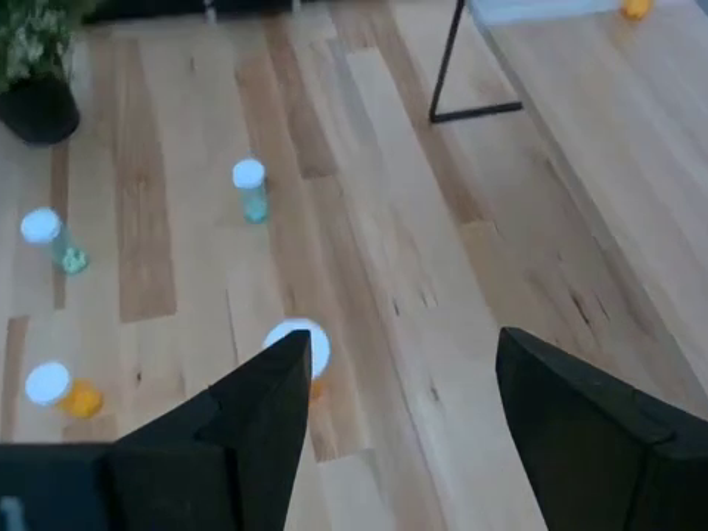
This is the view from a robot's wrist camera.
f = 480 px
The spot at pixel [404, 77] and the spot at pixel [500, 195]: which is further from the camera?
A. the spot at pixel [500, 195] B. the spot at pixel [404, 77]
B
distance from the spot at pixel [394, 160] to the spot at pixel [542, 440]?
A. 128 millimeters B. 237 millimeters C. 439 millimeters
C
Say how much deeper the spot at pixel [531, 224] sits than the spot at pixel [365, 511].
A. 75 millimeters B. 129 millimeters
B
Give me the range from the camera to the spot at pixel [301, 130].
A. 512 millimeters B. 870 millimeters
A
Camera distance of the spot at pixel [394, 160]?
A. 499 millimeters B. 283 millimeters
A
